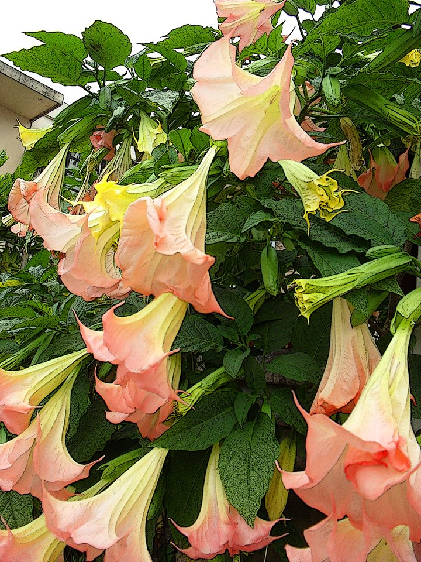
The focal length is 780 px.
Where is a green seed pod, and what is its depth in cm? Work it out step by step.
Position in the image: (276, 480)
Edges: (271, 520), (290, 438)
Span in pixels = √((290 − 271)² + (520 − 438)²) = 84 px
Physical span ≈ 12.5 cm
Depth = focal length × physical span / span in pixels = 780 × 12.5 / 84 = 116.1 cm
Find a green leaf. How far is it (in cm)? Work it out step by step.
Position in the image: (248, 465)
Edges: (240, 514), (260, 413)
Span in pixels = √((260 − 240)² + (514 − 413)²) = 103 px
Physical span ≈ 13.9 cm
Depth = focal length × physical span / span in pixels = 780 × 13.9 / 103 = 105.3 cm
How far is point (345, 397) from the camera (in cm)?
102.3
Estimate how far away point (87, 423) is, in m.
1.290
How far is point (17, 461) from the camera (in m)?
1.113
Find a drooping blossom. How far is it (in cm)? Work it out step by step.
Position in the image: (170, 243)
Edges: (165, 291), (210, 148)
Span in pixels = √((210 − 165)² + (291 − 148)²) = 150 px
Physical span ≈ 18.3 cm
Depth = focal length × physical span / span in pixels = 780 × 18.3 / 150 = 95.2 cm
